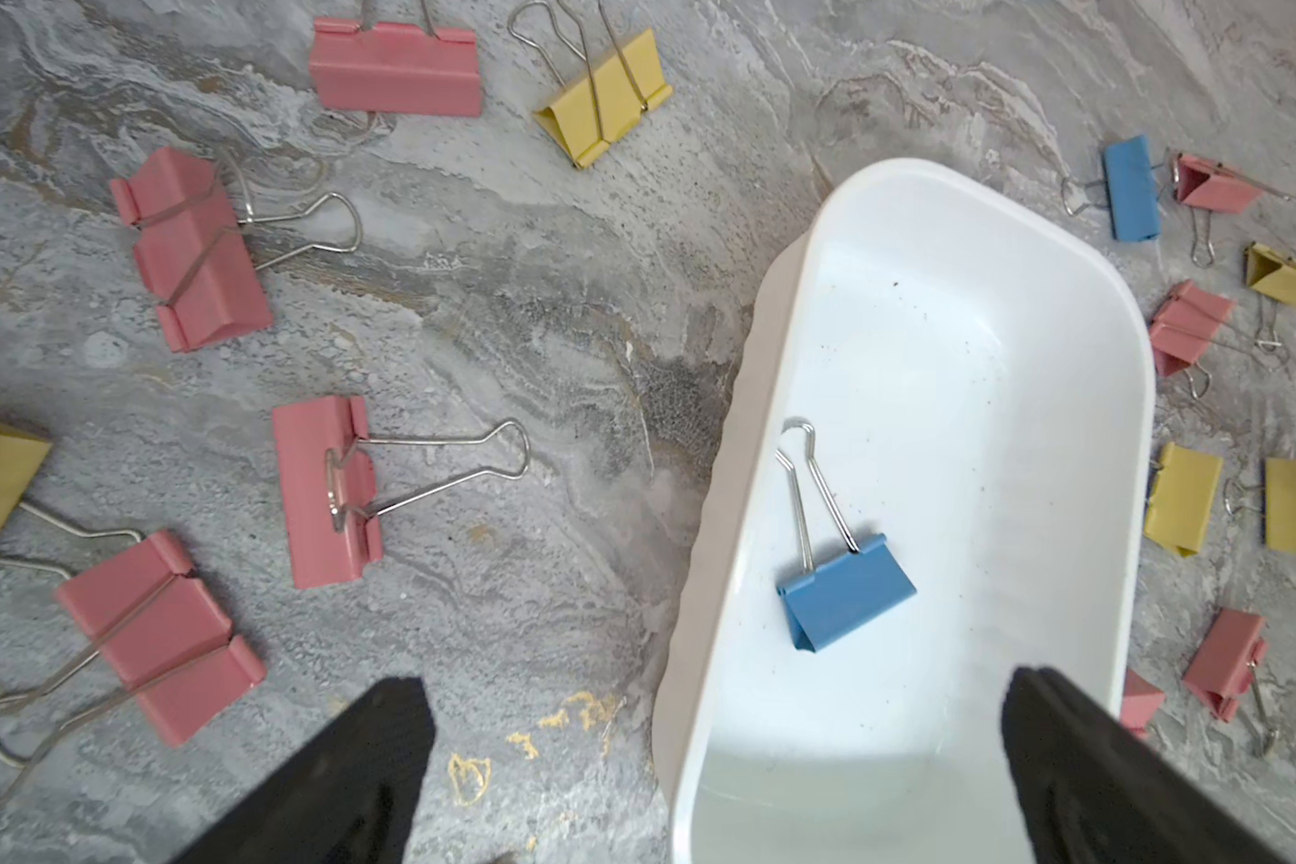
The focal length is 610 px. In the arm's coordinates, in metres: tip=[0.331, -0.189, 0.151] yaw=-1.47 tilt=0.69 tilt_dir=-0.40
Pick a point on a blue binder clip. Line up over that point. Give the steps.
Blue binder clip: pixel (844, 593)
Spot straight below the gripper: (577, 542)
Offset right in the picture ≈ 0.102 m
Offset up in the picture ≈ -0.023 m
Picture right, in the arm's axes = (cos(yaw), sin(yaw)) = (cos(-1.47), sin(-1.47)) = (0.101, -0.995)
Picture up, in the arm's axes = (-sin(yaw), cos(yaw)) = (0.995, 0.101)
Move = offset right × picture right + offset up × picture up = 0.102 × (0.101, -0.995) + (-0.023) × (0.995, 0.101) = (-0.013, -0.104) m
Goal = tip + move = (0.331, -0.189) + (-0.013, -0.104) = (0.318, -0.293) m
Length of the move = √((-0.013)² + (-0.104)²) = 0.105 m
Lined up to begin with (within 0.02 m)? 0.105 ≥ 0.02, so no
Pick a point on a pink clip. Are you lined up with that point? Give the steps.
Pink clip: pixel (1220, 673)
Spot straight below the gripper: (577, 542)
Offset right in the picture ≈ 0.329 m
Offset up in the picture ≈ -0.083 m
Picture right, in the arm's axes = (cos(yaw), sin(yaw)) = (cos(-1.47), sin(-1.47)) = (0.101, -0.995)
Picture up, in the arm's axes = (-sin(yaw), cos(yaw)) = (0.995, 0.101)
Move = offset right × picture right + offset up × picture up = 0.329 × (0.101, -0.995) + (-0.083) × (0.995, 0.101) = (-0.049, -0.336) m
Goal = tip + move = (0.331, -0.189) + (-0.049, -0.336) = (0.282, -0.525) m
Length of the move = √((-0.049)² + (-0.336)²) = 0.340 m
Lined up (within 0.02 m)? 0.340 ≥ 0.02, so no
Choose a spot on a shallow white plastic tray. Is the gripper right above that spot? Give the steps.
Shallow white plastic tray: pixel (947, 331)
Spot straight below the gripper: (577, 542)
Offset right in the picture ≈ 0.167 m
Offset up in the picture ≈ 0.079 m
Picture right, in the arm's axes = (cos(yaw), sin(yaw)) = (cos(-1.47), sin(-1.47)) = (0.101, -0.995)
Picture up, in the arm's axes = (-sin(yaw), cos(yaw)) = (0.995, 0.101)
Move = offset right × picture right + offset up × picture up = 0.167 × (0.101, -0.995) + 0.079 × (0.995, 0.101) = (0.095, -0.158) m
Goal = tip + move = (0.331, -0.189) + (0.095, -0.158) = (0.426, -0.347) m
Length of the move = √(0.095² + (-0.158)²) = 0.184 m
Lined up (within 0.02 m)? 0.184 ≥ 0.02, so no
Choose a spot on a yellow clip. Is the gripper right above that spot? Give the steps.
Yellow clip: pixel (1178, 509)
Spot straight below the gripper: (577, 542)
Offset right in the picture ≈ 0.305 m
Offset up in the picture ≈ -0.004 m
Picture right, in the arm's axes = (cos(yaw), sin(yaw)) = (cos(-1.47), sin(-1.47)) = (0.101, -0.995)
Picture up, in the arm's axes = (-sin(yaw), cos(yaw)) = (0.995, 0.101)
Move = offset right × picture right + offset up × picture up = 0.305 × (0.101, -0.995) + (-0.004) × (0.995, 0.101) = (0.027, -0.304) m
Goal = tip + move = (0.331, -0.189) + (0.027, -0.304) = (0.358, -0.493) m
Length of the move = √(0.027² + (-0.304)²) = 0.305 m
Lined up (within 0.02 m)? 0.305 ≥ 0.02, so no
